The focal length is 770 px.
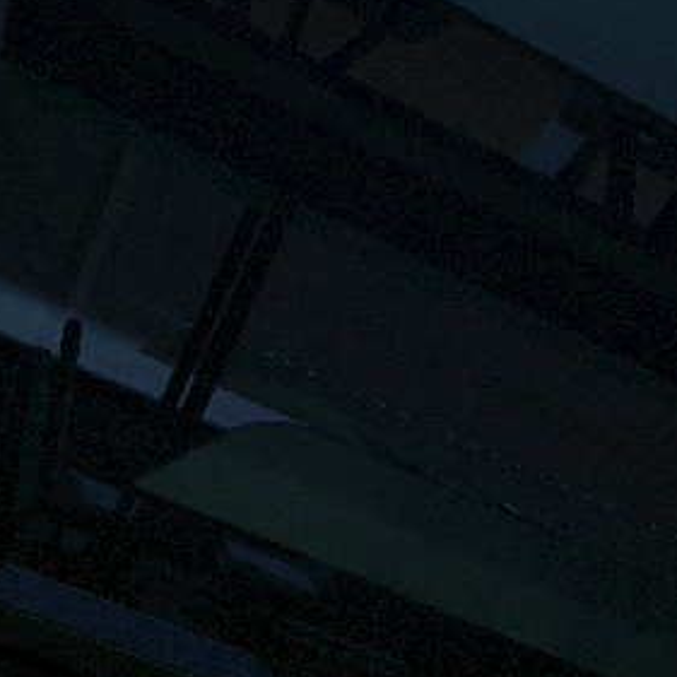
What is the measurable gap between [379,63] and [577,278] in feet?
81.7

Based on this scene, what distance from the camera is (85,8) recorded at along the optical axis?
6.47 feet

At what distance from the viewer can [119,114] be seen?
7.08 feet

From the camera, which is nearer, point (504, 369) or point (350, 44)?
point (350, 44)

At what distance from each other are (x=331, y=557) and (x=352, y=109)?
3.30 ft

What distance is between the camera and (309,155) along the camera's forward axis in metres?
2.19

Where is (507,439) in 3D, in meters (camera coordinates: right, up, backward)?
(5.68, -3.67, -28.39)

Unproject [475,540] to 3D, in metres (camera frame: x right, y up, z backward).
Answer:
(0.27, -0.41, -1.59)

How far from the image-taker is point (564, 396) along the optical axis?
9134 mm

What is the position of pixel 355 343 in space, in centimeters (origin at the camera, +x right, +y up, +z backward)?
(45, -27, -2679)

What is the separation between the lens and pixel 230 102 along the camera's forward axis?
2110 millimetres

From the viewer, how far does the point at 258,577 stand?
3110 mm

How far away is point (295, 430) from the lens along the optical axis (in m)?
1.47

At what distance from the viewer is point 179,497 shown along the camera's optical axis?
1431 mm

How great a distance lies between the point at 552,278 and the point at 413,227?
1.38 ft

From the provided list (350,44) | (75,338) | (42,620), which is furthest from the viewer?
(75,338)

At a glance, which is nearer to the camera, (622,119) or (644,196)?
(622,119)

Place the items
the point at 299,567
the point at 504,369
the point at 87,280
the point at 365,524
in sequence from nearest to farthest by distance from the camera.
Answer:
the point at 365,524 < the point at 299,567 < the point at 504,369 < the point at 87,280

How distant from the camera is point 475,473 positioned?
405cm

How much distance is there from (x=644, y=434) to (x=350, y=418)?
648 cm

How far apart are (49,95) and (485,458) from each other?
269cm

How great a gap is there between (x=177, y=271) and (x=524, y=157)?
73.1 ft

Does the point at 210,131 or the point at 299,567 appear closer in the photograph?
the point at 210,131
